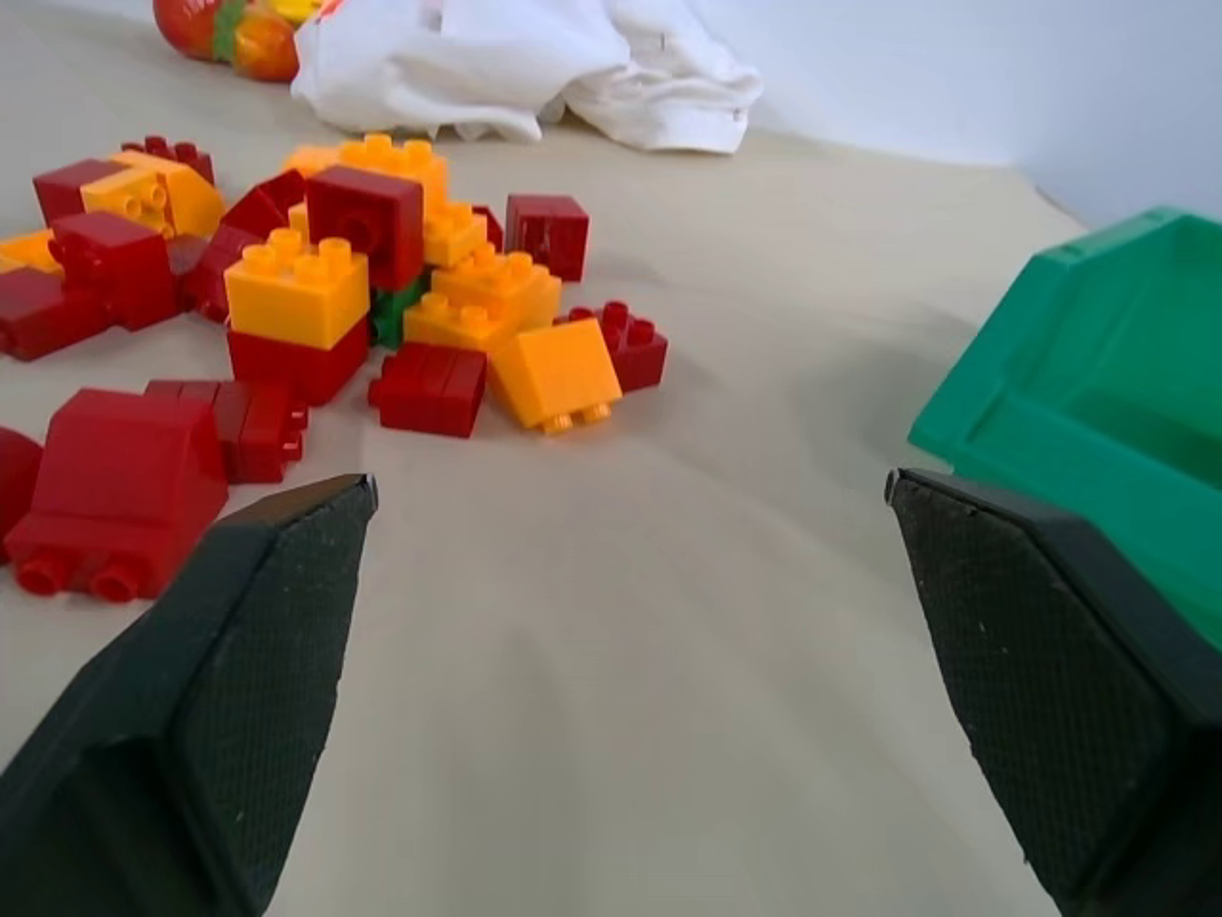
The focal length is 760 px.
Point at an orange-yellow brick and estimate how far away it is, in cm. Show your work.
Location: (554, 373)
Opposite edges: (497, 395), (609, 362)
Apparent size = sqrt((609 - 497)**2 + (395 - 362)**2) = 117 px
Real size ~ 3.8 cm
Depth = focal length * real size / apparent size = 760 * 3.8 / 117 = 24.7 cm
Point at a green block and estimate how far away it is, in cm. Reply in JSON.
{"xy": [388, 306], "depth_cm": 25.0}
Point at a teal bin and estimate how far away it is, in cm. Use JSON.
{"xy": [1079, 402], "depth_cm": 31.7}
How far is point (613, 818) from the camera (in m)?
0.148
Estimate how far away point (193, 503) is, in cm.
17.6
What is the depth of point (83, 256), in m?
0.234
